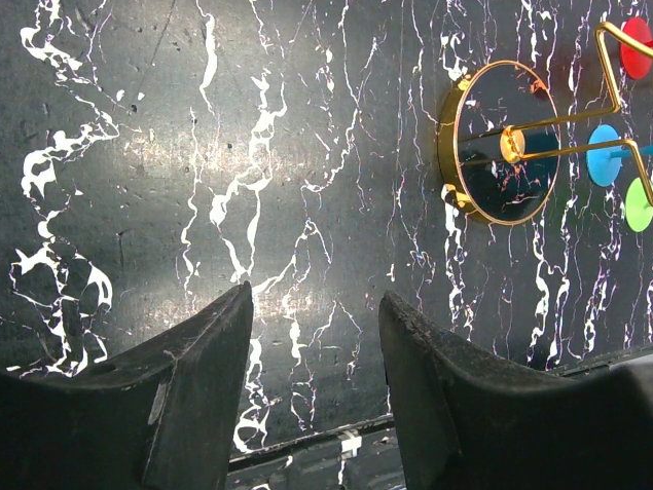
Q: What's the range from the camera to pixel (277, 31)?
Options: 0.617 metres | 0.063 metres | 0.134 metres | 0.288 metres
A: 0.288 metres
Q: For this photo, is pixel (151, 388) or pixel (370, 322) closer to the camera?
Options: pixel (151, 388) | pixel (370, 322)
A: pixel (151, 388)
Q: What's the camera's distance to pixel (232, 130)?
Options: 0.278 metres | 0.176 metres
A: 0.278 metres
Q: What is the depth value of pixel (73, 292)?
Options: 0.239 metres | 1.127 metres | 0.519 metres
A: 0.239 metres
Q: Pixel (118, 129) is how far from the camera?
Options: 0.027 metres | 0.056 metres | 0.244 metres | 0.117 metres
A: 0.244 metres
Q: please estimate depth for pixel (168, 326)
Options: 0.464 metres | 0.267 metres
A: 0.267 metres
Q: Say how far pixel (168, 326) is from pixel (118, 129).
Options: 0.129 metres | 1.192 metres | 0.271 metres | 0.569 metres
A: 0.129 metres
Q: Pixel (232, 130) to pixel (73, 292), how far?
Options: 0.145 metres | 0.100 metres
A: 0.145 metres
